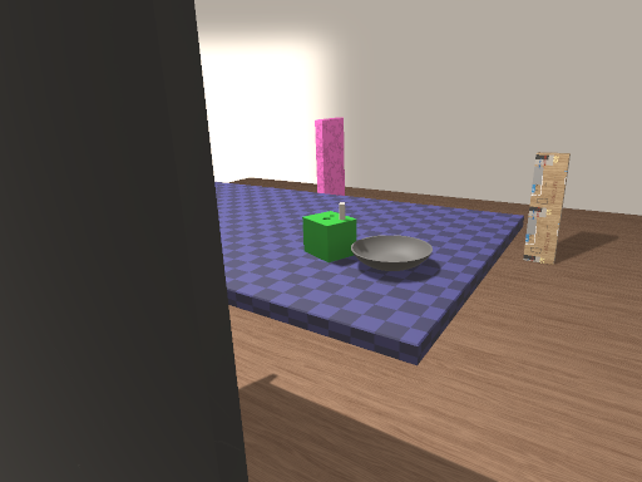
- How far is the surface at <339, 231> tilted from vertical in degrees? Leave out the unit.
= 1
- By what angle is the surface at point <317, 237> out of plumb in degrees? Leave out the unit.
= 0
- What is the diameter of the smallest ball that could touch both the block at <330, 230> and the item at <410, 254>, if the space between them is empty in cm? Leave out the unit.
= 0.8
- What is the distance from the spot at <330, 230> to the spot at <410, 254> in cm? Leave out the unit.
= 15.2
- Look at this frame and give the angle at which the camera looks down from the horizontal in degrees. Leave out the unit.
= 19
